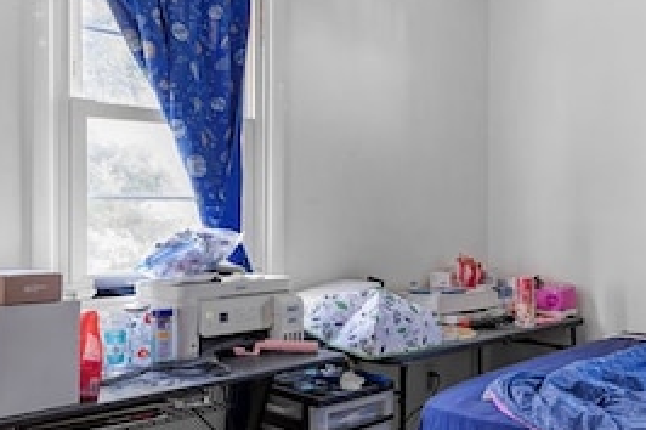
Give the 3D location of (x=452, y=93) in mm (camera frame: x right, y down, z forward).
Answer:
(695, -642, 3861)

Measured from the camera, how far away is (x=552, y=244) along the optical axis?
12.2 ft

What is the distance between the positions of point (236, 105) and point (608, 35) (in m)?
1.85

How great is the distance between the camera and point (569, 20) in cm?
367

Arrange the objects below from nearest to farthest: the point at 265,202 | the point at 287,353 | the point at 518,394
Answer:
the point at 518,394 < the point at 287,353 < the point at 265,202

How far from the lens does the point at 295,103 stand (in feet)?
10.6

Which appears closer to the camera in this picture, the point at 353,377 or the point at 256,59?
the point at 353,377

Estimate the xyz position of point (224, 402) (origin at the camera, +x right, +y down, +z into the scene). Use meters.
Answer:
(-0.33, 0.69, 2.86)

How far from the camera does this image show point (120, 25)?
109 inches

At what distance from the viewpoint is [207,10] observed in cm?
297

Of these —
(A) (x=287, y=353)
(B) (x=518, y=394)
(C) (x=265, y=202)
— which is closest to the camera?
(B) (x=518, y=394)

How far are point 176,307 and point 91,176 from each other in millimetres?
598

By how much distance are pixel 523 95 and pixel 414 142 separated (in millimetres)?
708

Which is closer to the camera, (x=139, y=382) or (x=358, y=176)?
(x=139, y=382)

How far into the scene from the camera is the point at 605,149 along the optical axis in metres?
3.49

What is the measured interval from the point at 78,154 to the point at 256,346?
0.86 metres

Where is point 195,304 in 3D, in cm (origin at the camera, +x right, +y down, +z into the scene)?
(-38, 29, 249)

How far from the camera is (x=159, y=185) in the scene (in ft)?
9.54

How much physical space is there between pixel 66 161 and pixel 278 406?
42.0 inches

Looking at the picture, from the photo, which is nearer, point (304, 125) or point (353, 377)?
point (353, 377)

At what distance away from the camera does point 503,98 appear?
13.0ft

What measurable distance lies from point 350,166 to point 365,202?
0.61 feet

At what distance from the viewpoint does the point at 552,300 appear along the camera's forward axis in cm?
352
